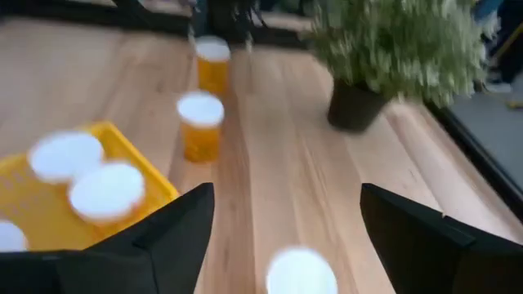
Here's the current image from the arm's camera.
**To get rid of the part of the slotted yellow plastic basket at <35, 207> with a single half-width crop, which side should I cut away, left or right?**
Left

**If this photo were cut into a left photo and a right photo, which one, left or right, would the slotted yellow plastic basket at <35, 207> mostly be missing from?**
Right

